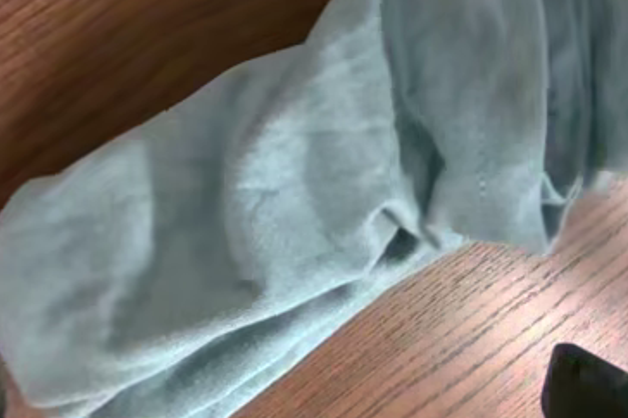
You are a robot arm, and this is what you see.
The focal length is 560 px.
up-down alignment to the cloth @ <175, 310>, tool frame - 3.3 cm down
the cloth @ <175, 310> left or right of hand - left
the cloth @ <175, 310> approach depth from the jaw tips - 5.8 cm
